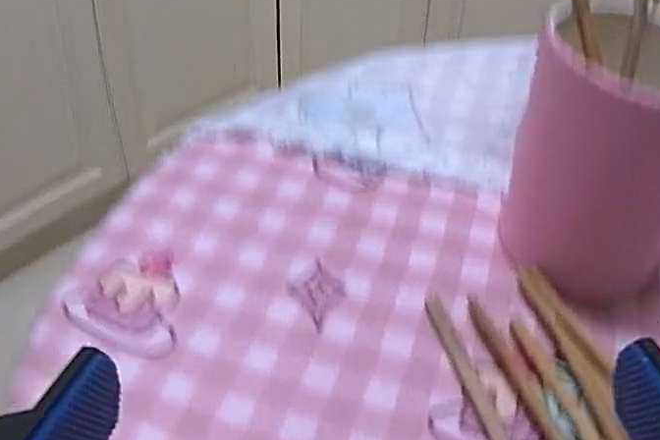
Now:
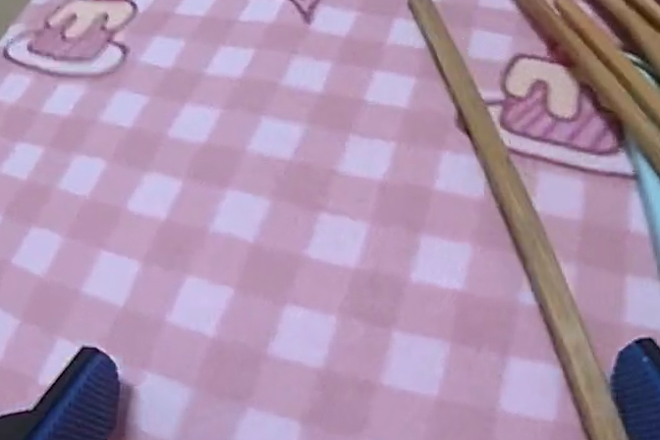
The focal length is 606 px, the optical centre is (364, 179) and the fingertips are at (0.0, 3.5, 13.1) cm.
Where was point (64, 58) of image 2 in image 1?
[119, 325]
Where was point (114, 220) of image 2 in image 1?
out of view
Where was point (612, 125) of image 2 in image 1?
[539, 429]
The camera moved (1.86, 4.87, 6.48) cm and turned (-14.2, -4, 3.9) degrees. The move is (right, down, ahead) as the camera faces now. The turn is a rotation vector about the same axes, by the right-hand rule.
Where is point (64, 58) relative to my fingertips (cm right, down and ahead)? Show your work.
Same point in image 1: (119, 325)
Lens distortion: too large to triangulate
Depth ≈ 18.2 cm
Right of the camera ≈ -10.0 cm
Down from the camera ≈ -4.0 cm
Offset = (right, down, depth) - fingertips = (-10.0, -4.0, 18.2) - (0.0, 3.5, 13.1) = (-10.0, -7.5, 5.1) cm
Between the fingers? no
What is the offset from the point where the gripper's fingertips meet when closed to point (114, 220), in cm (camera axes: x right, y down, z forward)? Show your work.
Same point in image 1: out of view, so can't triangulate
Depth ≈ 14.3 cm
Right of the camera ≈ -6.3 cm
Down from the camera ≈ 1.0 cm
Offset = (right, down, depth) - fingertips = (-6.3, 1.0, 14.3) - (0.0, 3.5, 13.1) = (-6.3, -2.5, 1.2) cm
Between the fingers? no
